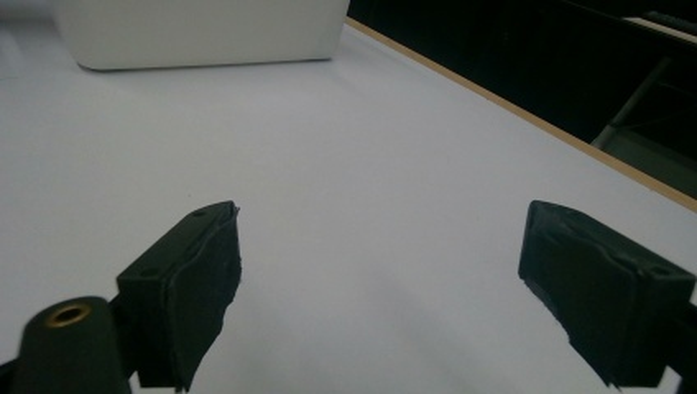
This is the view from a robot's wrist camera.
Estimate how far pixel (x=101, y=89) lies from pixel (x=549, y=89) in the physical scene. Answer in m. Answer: 1.850 meters.
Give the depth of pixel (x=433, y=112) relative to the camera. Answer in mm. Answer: 385 millimeters.
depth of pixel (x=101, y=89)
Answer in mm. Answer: 274 millimeters.
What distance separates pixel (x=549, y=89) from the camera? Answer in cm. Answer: 166.8 centimeters.
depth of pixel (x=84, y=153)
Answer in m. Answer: 0.217 meters.
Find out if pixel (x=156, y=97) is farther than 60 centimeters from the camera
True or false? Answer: False.
